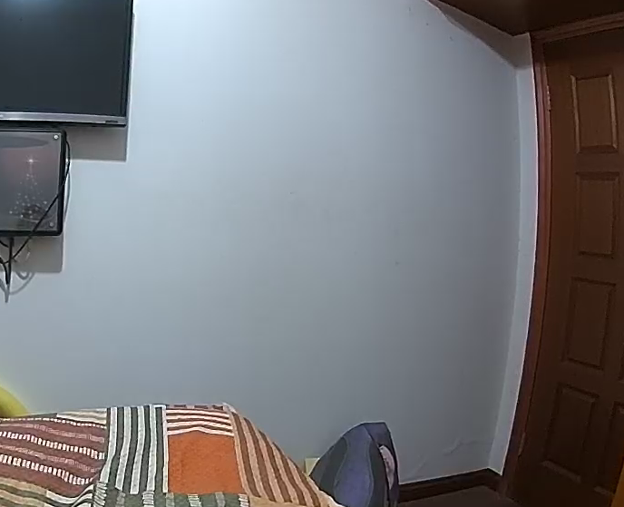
- the spot at (505, 122) z distance from camera: 2.3 m.
- the spot at (16, 86) z distance from camera: 1.3 m.
- the spot at (213, 98) z distance from camera: 1.6 m.
